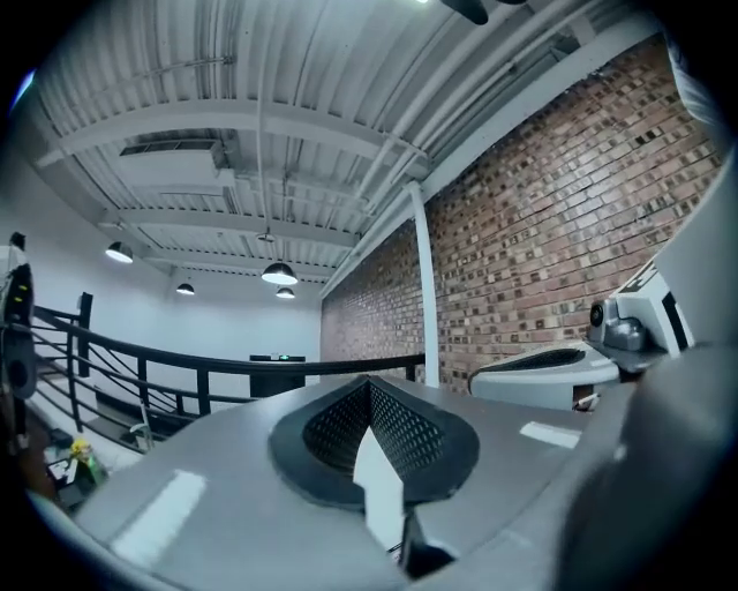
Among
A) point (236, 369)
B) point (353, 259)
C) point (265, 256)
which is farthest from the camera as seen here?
point (265, 256)

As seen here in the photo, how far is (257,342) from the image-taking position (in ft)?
16.127

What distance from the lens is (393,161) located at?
4.600 ft

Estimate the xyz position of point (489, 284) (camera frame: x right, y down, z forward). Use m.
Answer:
(0.734, -0.053, 0.952)

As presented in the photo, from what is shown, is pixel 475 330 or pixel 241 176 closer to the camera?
pixel 475 330

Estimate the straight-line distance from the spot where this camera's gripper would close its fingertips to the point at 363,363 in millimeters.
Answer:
1083

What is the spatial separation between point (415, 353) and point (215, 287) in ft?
19.947

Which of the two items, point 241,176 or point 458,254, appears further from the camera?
point 241,176

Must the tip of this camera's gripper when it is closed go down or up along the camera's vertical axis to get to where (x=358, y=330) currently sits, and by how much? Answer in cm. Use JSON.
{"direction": "down", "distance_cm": 57.0}

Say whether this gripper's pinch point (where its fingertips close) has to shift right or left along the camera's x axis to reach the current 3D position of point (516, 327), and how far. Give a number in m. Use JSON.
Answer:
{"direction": "right", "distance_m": 0.783}

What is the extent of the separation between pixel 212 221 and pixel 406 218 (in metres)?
2.975

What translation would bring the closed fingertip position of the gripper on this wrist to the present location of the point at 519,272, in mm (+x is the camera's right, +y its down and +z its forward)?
(811, -164, 674)

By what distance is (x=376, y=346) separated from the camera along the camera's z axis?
7.259 feet

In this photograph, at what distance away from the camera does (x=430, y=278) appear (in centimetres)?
124.0

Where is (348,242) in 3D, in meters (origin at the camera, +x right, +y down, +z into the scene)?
(-0.390, -0.925, 3.129)

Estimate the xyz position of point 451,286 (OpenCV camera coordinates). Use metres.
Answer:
(0.607, -0.047, 1.232)

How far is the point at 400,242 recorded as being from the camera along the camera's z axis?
6.339 feet

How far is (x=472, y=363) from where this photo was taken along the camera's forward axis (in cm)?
99.3

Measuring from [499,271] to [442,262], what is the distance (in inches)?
19.41

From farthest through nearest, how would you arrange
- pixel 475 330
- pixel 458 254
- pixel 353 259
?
pixel 353 259 > pixel 458 254 > pixel 475 330

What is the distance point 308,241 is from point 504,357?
3.007 m

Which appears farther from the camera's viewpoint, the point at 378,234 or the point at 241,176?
the point at 378,234

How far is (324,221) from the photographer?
280.9 cm

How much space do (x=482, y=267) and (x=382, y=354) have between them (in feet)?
4.920

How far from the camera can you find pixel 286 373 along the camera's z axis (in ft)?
2.980

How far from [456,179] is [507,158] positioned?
466mm

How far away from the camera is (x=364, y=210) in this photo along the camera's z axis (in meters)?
2.013
